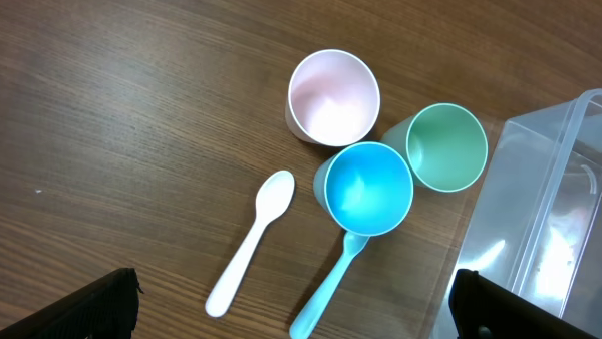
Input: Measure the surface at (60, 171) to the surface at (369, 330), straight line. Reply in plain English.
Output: ~34.8 centimetres
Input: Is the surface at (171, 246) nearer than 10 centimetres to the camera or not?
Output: No.
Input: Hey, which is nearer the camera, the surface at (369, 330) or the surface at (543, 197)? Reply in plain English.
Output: I'd say the surface at (543, 197).
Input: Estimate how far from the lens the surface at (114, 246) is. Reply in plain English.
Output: It's about 30.5 centimetres away.
